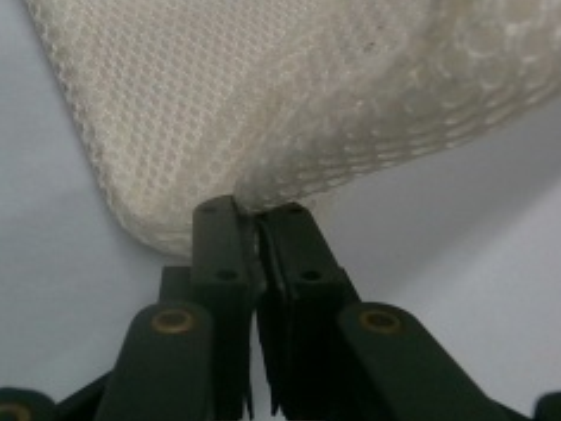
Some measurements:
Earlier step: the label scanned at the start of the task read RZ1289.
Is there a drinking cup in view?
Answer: No, there is no drinking cup in view.
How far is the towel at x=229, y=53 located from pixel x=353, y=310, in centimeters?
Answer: About 10.8cm.
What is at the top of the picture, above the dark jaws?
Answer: It is a piece of cream-coloured, mesh-textured fabric.
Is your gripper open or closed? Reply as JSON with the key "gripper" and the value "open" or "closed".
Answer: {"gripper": "closed"}
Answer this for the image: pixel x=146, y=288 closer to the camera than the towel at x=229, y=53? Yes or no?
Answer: yes
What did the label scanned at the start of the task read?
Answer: The label read RZ1289.
